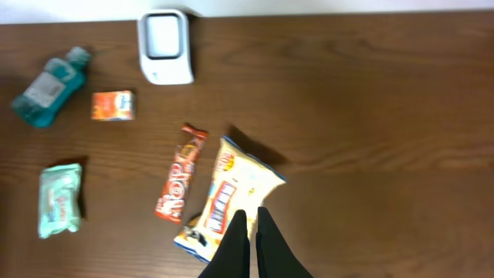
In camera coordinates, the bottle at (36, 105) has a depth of 48.4 cm.
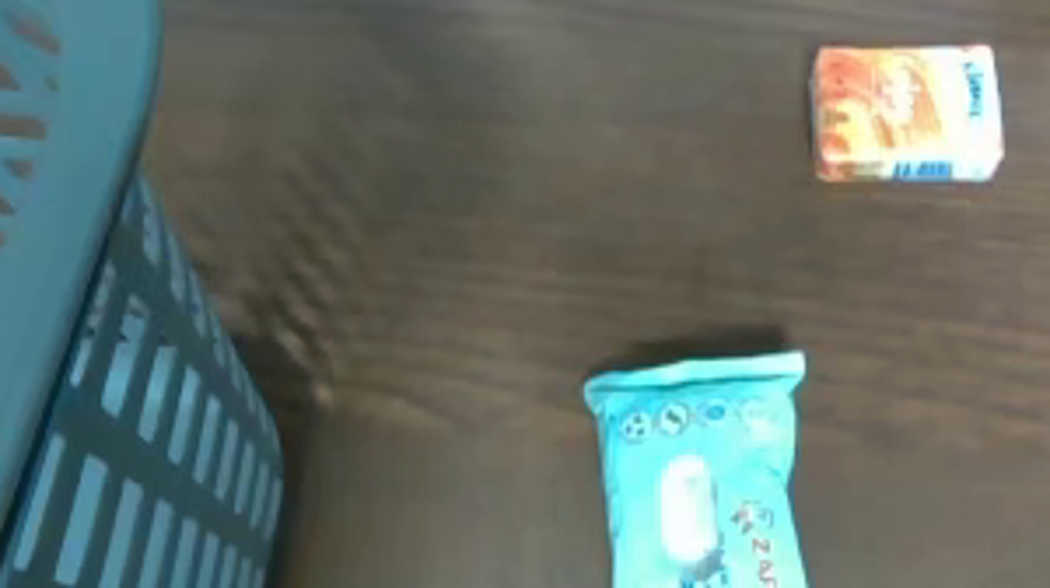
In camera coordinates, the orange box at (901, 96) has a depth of 47.7 cm.
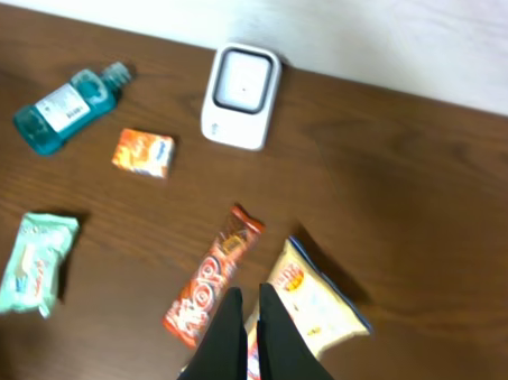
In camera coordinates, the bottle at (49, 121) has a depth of 51.1 cm.
